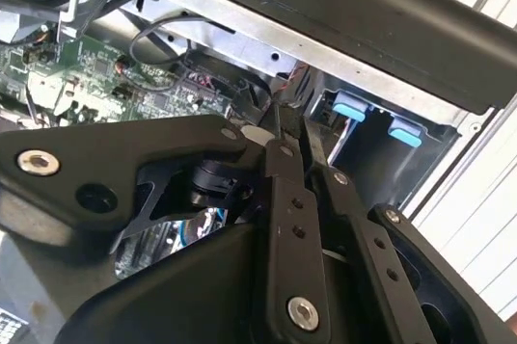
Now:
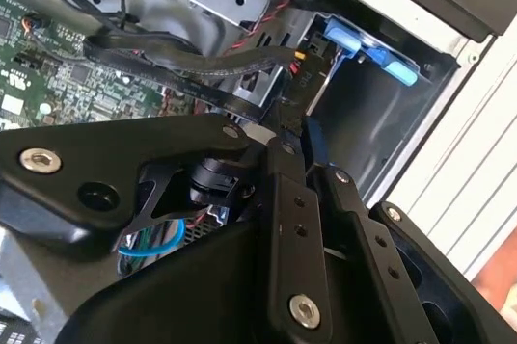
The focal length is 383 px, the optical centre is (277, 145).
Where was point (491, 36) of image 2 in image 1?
[492, 109]
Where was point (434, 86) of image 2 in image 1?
[441, 146]
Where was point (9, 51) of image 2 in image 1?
[108, 85]
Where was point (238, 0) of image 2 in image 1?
[274, 55]
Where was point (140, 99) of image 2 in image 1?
hidden
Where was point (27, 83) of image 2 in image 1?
[123, 109]
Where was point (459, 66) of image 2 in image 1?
[460, 135]
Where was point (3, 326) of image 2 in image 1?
hidden
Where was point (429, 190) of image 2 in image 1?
[490, 200]
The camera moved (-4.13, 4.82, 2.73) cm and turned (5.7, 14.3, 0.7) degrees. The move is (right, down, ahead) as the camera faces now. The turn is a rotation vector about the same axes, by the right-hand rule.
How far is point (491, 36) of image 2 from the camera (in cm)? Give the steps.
In image 1: (492, 109)
Lens distortion: small
With the camera's turn undone = (492, 109) rotated by (-5.7, -14.3, -0.7) degrees = (379, 147)
Shift in x = 379 - 491 = -112 px
Pixels from centre = 379 - 277 = 102 px
Depth = (focal length * move right - pixels from centre * move ahead) / shift = (383 * (-4.13) - 102 * 2.73) / (-112) = (-1581.79 - 278.46) / (-112) = -1860.25 / (-112) = 16.6 cm
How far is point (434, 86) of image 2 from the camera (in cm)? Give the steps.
In image 1: (441, 146)
Lens distortion: small
With the camera's turn undone = (441, 146) rotated by (-5.7, -14.3, -0.7) degrees = (338, 182)
Shift in x = 338 - 434 = -96 px
Pixels from centre = 338 - 277 = 61 px
Depth = (focal length * move right - pixels from centre * move ahead) / shift = (383 * (-4.13) - 61 * 2.73) / (-96) = (-1581.79 - 166.53) / (-96) = -1748.32 / (-96) = 18.2 cm
